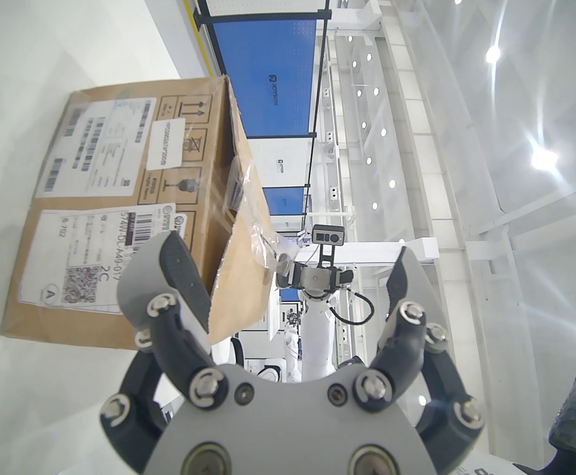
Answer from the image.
* **depth reading for point (369, 249):** 6726 mm
* **depth offset point (93, 77) relative to point (98, 164):** 55 mm
* **point (232, 80) depth value:** 2388 mm
* **sensor-to-point (174, 329) distance:** 68 mm
* **deeper object, point (265, 186) vs point (155, 29):** Point (265, 186)
* **point (98, 164) to point (155, 29) straight line:** 331 mm
* **point (174, 329) to point (265, 186) dist:** 4496 mm
